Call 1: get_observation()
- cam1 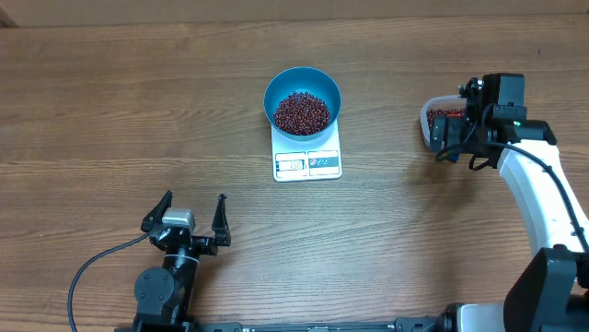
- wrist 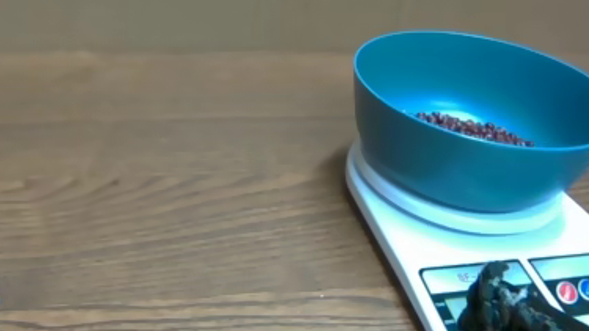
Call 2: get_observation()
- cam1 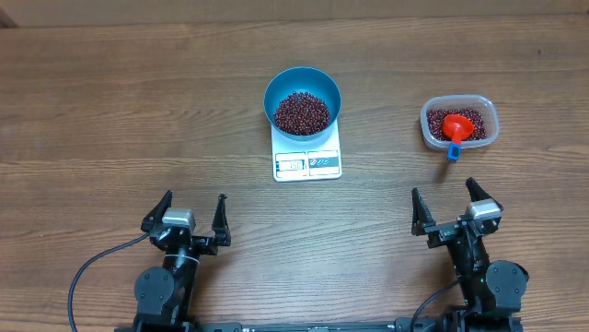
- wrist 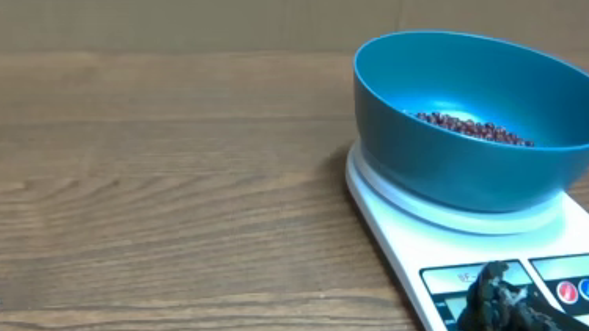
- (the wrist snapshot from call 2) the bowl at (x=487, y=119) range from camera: 42.8 cm
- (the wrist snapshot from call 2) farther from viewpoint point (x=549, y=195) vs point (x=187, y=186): point (x=187, y=186)
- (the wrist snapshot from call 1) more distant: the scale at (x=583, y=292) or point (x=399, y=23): point (x=399, y=23)
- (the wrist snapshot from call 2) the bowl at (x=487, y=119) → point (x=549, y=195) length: 11.2 cm
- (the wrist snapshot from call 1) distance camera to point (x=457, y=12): 65.0 cm
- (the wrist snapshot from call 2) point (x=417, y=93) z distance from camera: 43.2 cm
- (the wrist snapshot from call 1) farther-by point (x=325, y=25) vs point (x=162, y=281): 31.2 cm
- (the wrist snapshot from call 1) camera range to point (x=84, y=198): 36.0 cm
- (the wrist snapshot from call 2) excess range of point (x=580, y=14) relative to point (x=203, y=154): 26.6 cm
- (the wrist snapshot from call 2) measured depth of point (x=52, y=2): 53.1 cm
